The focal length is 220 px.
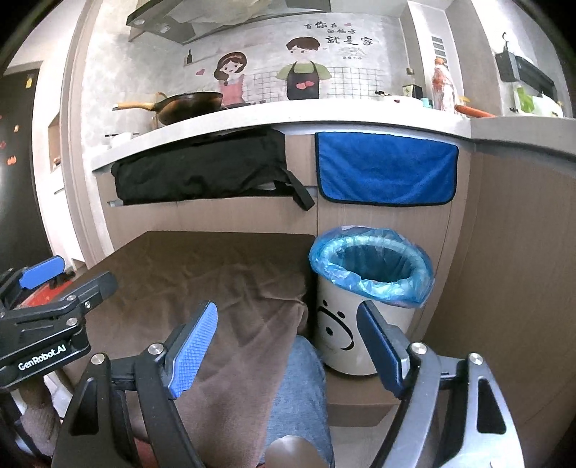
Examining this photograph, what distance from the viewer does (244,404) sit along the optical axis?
0.594ft

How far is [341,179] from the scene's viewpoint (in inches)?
19.29

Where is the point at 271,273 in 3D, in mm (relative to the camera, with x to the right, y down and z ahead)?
(-28, 57, 414)

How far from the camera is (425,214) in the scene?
48.3 cm

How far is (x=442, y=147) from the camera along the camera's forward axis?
0.396 m

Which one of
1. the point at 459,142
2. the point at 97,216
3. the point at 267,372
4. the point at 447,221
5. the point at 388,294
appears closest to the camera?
the point at 267,372

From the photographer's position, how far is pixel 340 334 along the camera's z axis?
1.340 feet

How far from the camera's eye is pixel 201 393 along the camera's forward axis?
0.189m

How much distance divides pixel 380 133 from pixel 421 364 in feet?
1.689

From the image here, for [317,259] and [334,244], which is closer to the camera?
[317,259]

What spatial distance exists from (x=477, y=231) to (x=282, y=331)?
0.503 m

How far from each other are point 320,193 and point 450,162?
34.7cm

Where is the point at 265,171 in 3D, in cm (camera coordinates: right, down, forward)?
(-5.2, -17.7, 52.6)

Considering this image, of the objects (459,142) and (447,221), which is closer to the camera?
(459,142)

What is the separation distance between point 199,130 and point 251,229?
313 mm

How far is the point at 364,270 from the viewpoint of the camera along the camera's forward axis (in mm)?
532

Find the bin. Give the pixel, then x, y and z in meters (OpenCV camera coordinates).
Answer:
[370,284], at (0.136, 0.066, 0.336)

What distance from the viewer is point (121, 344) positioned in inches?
9.32
